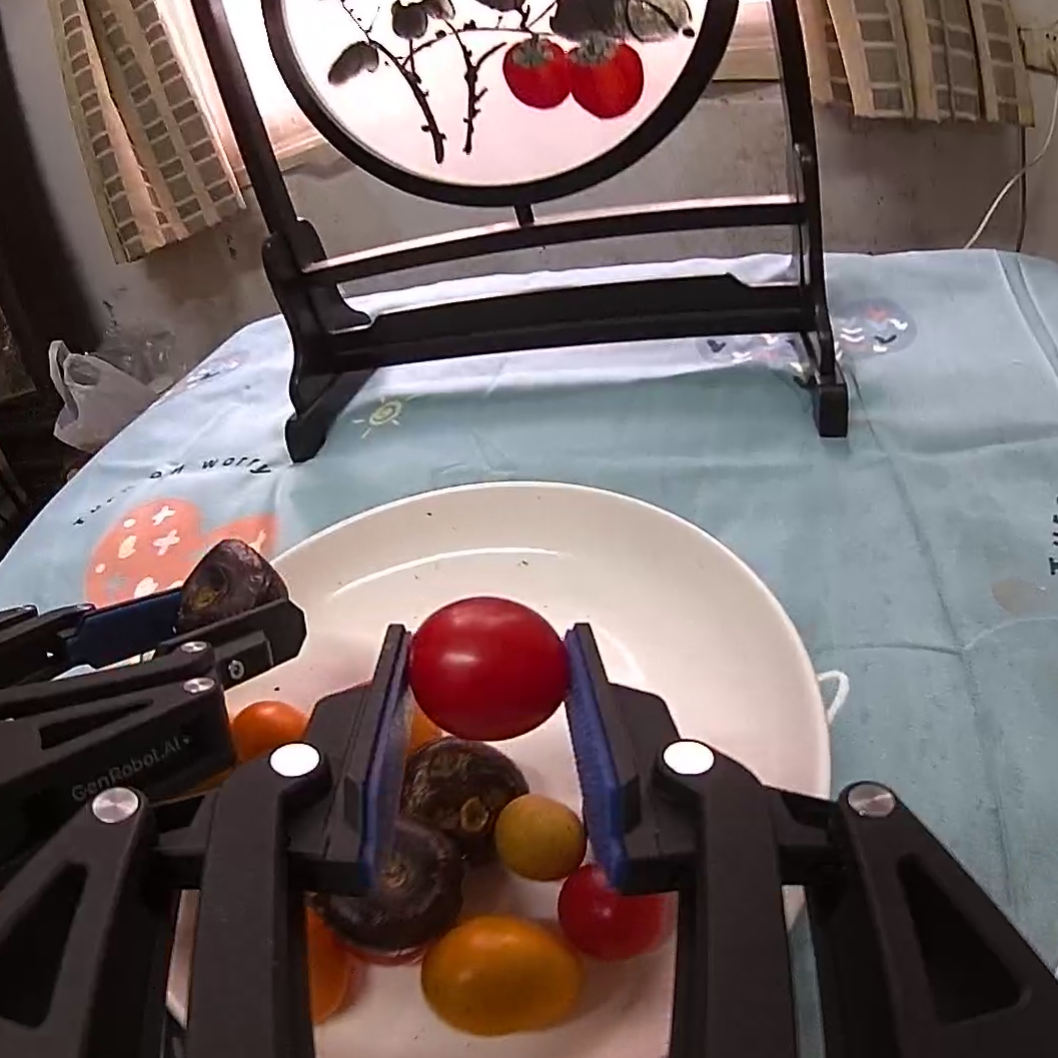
(1) If the plate at (688,627) is the target, which direction of camera turn would correct the aim, left or right?
Solution: right
(2) If the camera swivels sideways, in which direction, right or left, is the plate at (688,627) lost before it is ever centred?
Solution: left
